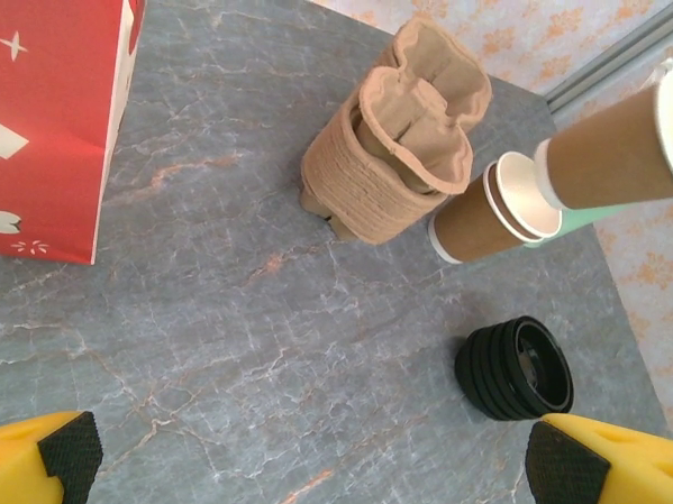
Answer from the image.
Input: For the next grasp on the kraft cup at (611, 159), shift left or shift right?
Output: Right
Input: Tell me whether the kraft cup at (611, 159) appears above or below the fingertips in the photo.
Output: Above
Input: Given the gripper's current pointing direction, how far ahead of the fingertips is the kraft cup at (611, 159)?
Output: 24.4 centimetres
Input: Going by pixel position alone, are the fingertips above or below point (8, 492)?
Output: Above
